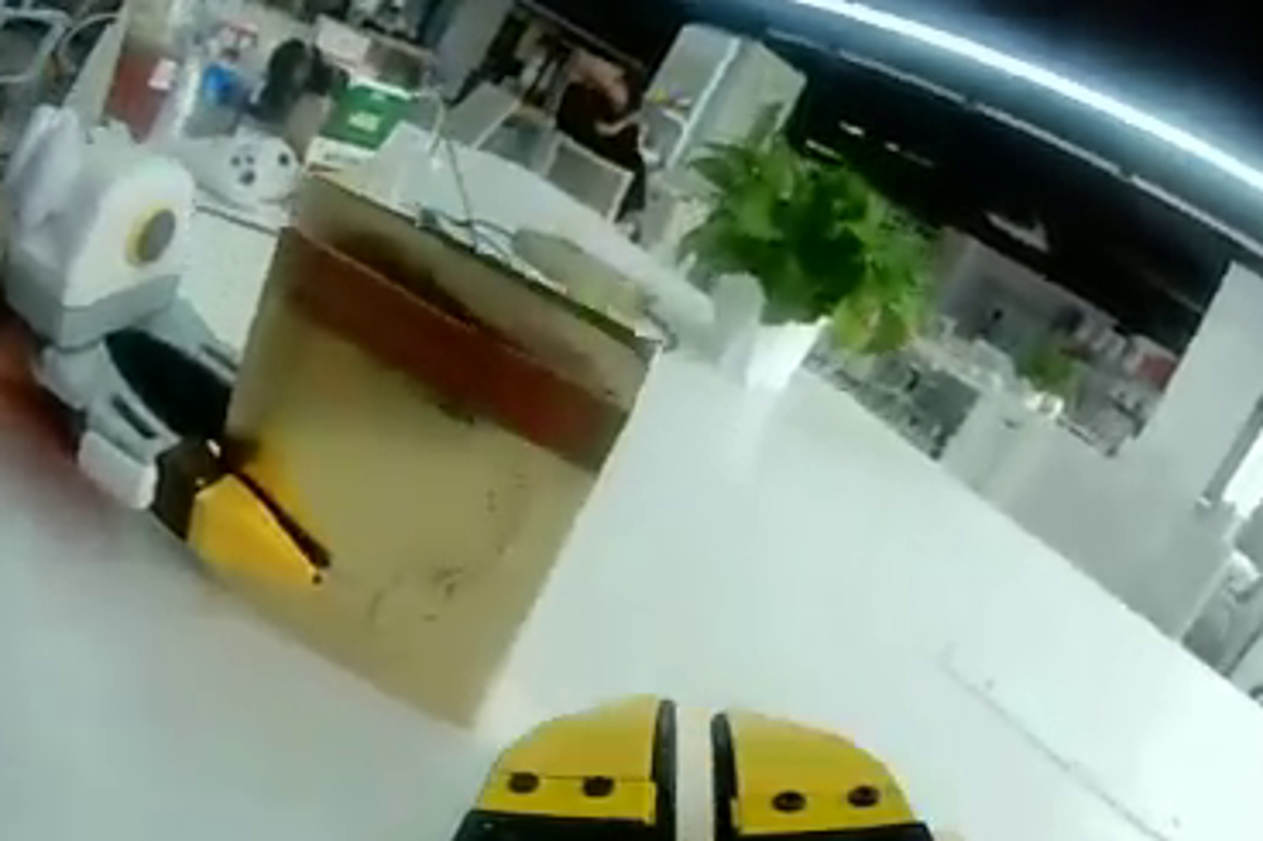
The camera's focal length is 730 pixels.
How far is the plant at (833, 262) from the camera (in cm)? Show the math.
True size ≈ 35.2 cm
Endpoints: (695, 162), (917, 323)
Size in the image = √((917 − 695)² + (323 − 162)²) = 274 px
Distance from the camera = focal length × true size ÷ size in the image = 730 × 35.2 ÷ 274 = 93.8 cm
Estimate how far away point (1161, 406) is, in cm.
449.3
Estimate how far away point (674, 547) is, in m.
0.472
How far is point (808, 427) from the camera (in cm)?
95.0
